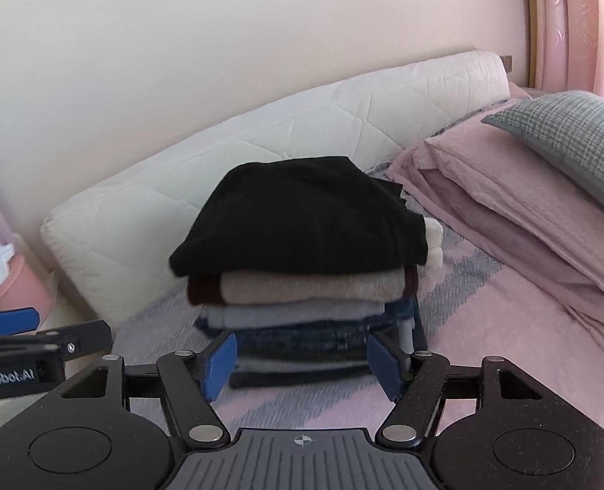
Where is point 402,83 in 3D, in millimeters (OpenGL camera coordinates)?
(227, 370, -656)

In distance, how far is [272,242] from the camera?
309 mm

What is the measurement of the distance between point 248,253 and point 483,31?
3.711ft

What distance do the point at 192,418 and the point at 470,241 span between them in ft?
1.896

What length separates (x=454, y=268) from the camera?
0.508 m

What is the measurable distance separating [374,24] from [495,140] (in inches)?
16.81

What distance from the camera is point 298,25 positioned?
2.017 ft

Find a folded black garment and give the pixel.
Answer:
(303, 215)

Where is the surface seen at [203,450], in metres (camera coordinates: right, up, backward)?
(-0.019, -0.038, -0.051)

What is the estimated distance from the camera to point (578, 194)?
408 mm

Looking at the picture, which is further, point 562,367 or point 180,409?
point 562,367

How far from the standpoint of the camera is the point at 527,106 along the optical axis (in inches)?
18.33

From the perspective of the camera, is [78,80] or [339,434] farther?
[78,80]

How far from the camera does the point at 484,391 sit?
0.067m

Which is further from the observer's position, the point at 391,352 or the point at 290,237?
the point at 290,237

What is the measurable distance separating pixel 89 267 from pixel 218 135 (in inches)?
14.04

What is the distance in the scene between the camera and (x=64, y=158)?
51.6 cm

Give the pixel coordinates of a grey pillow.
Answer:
(581, 149)

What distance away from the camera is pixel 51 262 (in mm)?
585
